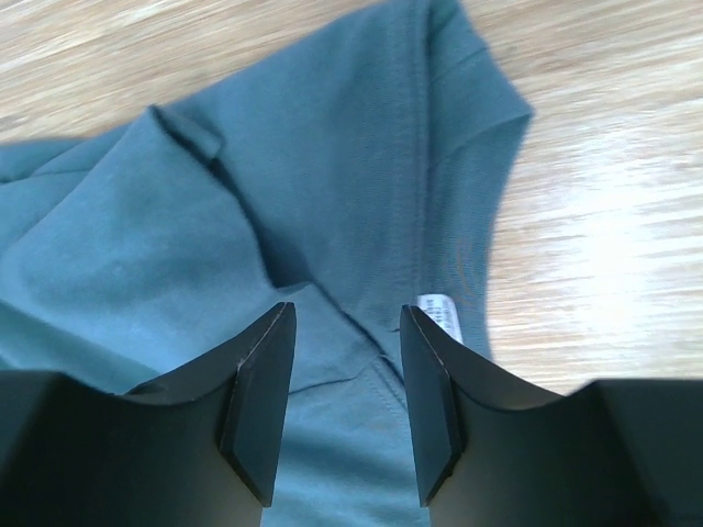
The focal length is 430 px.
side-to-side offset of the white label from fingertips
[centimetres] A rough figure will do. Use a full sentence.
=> The lateral offset of the white label from the gripper fingertips is 4 cm to the right.
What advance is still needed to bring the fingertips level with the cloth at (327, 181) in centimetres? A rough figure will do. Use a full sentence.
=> Measured along the approach axis, the fingertips are short of the cloth by 5 cm.
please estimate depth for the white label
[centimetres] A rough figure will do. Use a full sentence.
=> The depth of the white label is 17 cm.
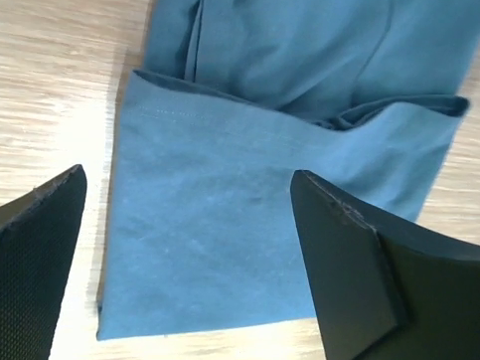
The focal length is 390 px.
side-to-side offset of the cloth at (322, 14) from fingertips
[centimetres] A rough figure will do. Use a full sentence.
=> The lateral offset of the cloth from the gripper fingertips is 8 cm to the right.
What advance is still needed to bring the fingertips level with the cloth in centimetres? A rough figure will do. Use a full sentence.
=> Measured along the approach axis, the fingertips are short of the cloth by 13 cm.
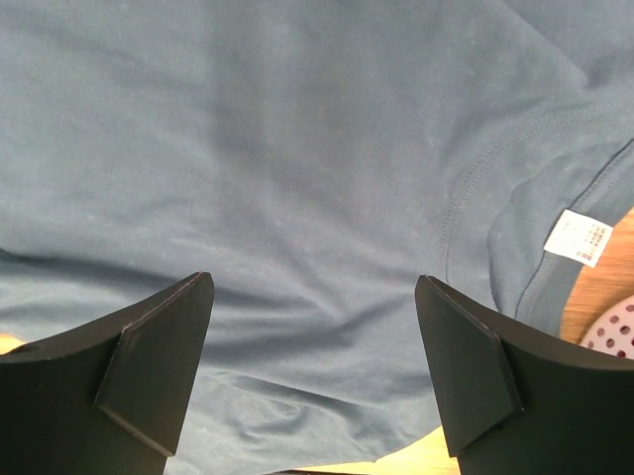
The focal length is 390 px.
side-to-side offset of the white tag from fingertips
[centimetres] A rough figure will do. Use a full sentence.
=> The lateral offset of the white tag from the gripper fingertips is 16 cm to the right.
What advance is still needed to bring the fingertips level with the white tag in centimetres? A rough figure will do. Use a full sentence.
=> Measured along the approach axis, the fingertips are short of the white tag by 7 cm.
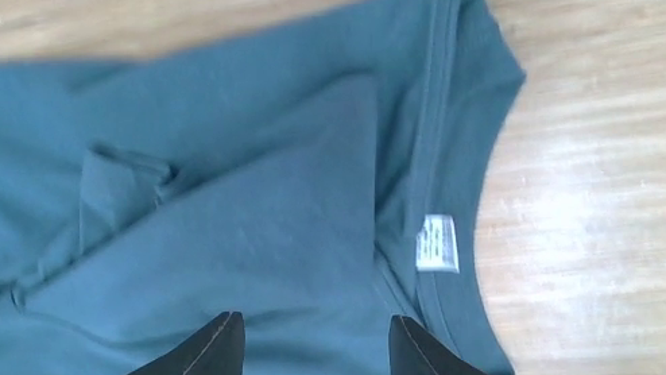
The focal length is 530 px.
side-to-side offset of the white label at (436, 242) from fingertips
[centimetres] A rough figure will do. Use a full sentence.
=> The lateral offset of the white label at (436, 242) from the gripper fingertips is 6 cm to the right.
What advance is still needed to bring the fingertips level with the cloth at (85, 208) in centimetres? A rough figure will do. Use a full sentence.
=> Measured along the approach axis, the fingertips are short of the cloth by 12 cm.
